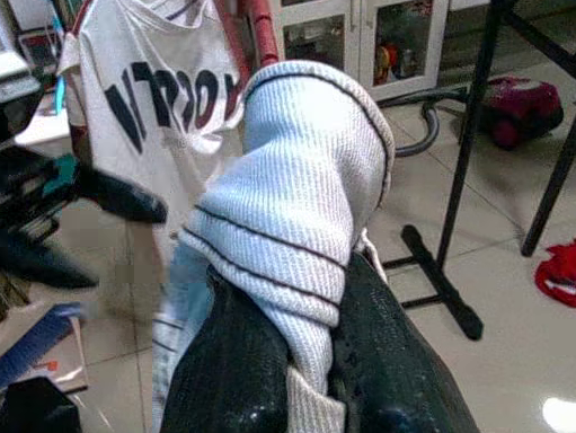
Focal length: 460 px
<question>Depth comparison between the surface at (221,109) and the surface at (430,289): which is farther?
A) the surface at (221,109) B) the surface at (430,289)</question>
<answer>B) the surface at (430,289)</answer>
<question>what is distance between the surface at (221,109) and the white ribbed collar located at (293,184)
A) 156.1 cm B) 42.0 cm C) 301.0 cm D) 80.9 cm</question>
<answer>D) 80.9 cm</answer>
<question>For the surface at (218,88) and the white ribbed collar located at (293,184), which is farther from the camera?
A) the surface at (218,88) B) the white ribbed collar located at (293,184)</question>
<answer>A) the surface at (218,88)</answer>
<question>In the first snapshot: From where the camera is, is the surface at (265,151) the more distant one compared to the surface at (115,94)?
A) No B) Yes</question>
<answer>A) No</answer>
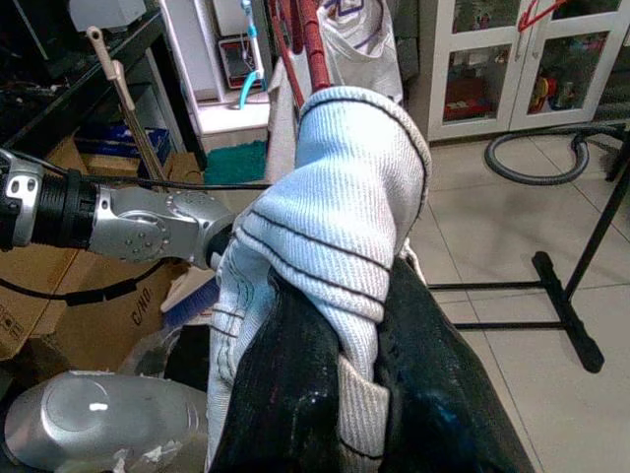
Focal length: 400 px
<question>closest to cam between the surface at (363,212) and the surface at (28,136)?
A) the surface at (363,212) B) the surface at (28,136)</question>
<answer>A) the surface at (363,212)</answer>
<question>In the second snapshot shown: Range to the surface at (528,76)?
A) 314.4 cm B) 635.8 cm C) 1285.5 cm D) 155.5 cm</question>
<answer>D) 155.5 cm</answer>
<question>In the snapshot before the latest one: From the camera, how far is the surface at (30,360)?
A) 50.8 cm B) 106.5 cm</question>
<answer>B) 106.5 cm</answer>
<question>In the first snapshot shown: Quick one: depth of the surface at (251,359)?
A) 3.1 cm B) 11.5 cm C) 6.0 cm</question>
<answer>C) 6.0 cm</answer>
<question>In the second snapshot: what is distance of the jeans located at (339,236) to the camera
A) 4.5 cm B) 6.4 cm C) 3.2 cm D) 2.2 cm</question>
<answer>B) 6.4 cm</answer>
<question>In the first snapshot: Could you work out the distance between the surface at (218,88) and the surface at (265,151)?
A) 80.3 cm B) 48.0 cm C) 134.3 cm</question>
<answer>A) 80.3 cm</answer>
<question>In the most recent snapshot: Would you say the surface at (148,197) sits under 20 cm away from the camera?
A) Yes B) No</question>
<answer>B) No</answer>
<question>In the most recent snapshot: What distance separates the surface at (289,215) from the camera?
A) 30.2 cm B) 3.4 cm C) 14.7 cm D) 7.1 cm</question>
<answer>D) 7.1 cm</answer>
